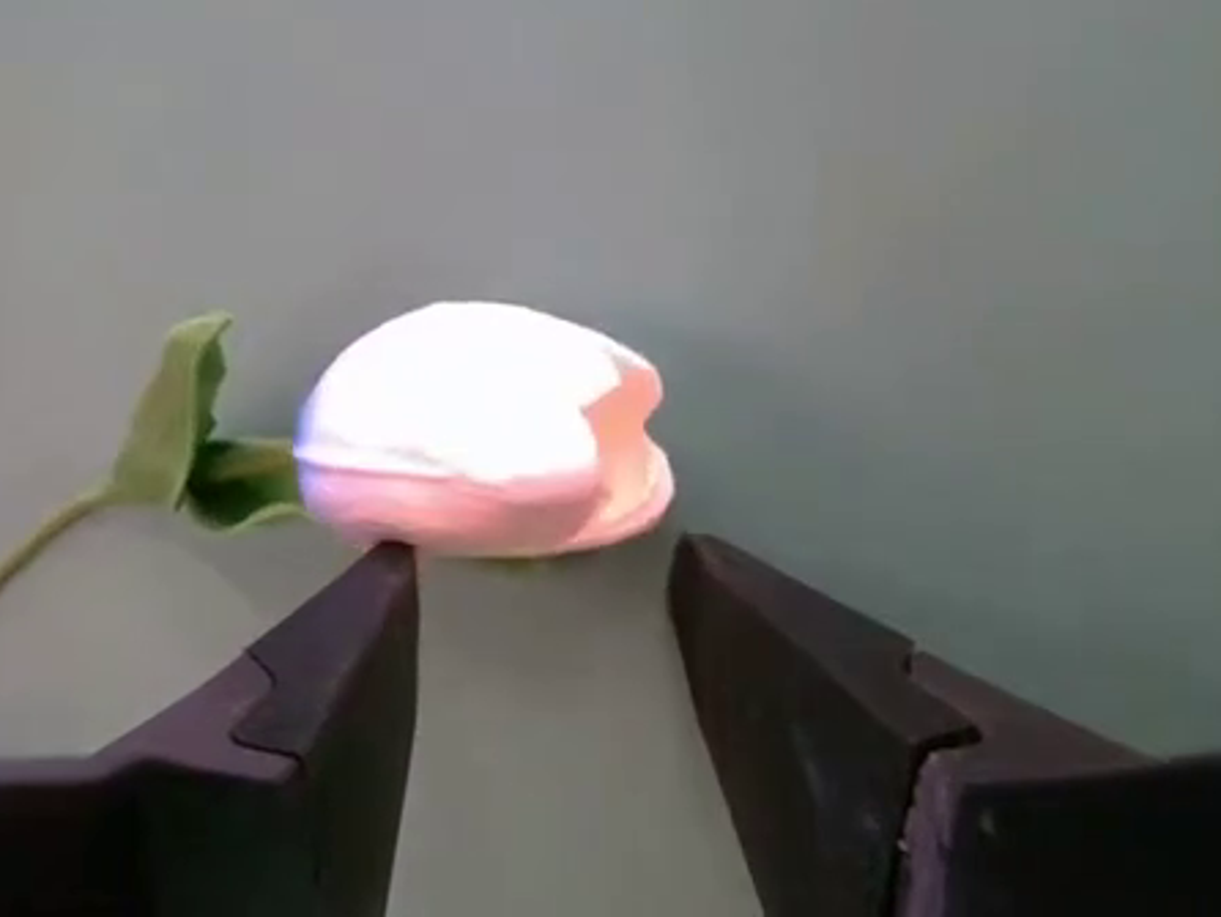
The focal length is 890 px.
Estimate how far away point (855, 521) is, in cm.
9.6
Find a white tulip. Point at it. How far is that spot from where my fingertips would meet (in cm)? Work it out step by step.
Where the fingertips would meet: at (571, 575), depth ≈ 10.9 cm
White tulip: at (483, 431), depth ≈ 9.8 cm
Ahead = object depth − fingertip depth = 9.8 − 10.9 = -1.1 cm
Right of the fingertips ≈ -1.1 cm
Down from the fingertips ≈ -1.8 cm
Distance = √(ahead² + right² + down²) = √((-1.1)² + (-1.1)² + (-1.8)²) = 2.4 cm
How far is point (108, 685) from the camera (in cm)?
23.7
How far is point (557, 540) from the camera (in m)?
0.103
